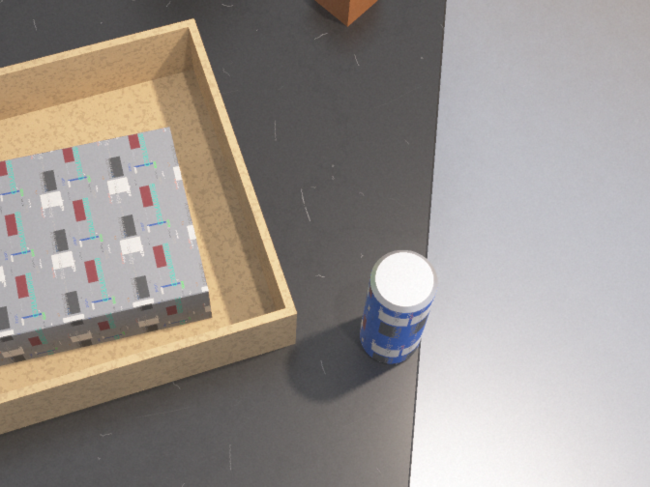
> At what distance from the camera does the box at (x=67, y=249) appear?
about 39.8 inches
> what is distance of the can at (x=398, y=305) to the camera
about 36.6 inches
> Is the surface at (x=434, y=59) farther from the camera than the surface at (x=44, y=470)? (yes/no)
yes
